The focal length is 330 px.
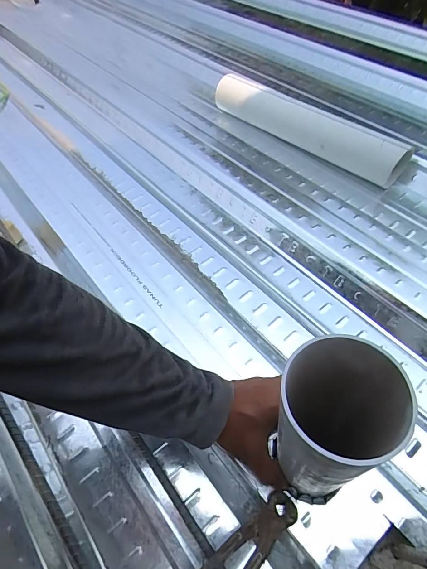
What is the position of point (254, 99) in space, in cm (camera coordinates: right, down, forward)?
(10.7, -48.7, 86.4)

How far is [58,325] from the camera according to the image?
0.883 feet

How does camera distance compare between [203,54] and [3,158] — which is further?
[203,54]

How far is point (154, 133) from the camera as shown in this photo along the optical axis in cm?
83.7

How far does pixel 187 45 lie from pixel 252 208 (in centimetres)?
86.7

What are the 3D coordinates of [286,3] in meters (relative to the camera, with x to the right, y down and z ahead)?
(0.306, -1.177, 1.375)

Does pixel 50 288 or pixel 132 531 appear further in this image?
pixel 132 531

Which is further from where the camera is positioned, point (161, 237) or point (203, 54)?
point (203, 54)

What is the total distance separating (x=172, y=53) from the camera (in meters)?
1.16

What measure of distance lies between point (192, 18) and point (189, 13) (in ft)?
0.10

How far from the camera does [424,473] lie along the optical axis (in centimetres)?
40.8

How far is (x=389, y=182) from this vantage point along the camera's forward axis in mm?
721

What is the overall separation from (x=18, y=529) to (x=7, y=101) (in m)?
1.06

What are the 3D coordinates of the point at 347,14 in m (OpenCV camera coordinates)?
(0.511, -1.031, 1.252)

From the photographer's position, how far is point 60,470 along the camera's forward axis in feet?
1.42

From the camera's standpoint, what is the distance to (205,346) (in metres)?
0.47

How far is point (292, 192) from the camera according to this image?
0.68m

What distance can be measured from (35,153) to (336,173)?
0.72 meters

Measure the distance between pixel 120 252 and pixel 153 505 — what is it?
388mm

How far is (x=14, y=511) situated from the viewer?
36.8 centimetres

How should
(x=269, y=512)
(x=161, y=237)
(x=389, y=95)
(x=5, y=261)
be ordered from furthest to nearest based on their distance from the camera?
(x=389, y=95) → (x=161, y=237) → (x=269, y=512) → (x=5, y=261)

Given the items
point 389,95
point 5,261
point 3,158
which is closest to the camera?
point 5,261

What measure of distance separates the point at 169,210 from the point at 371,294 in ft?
1.40
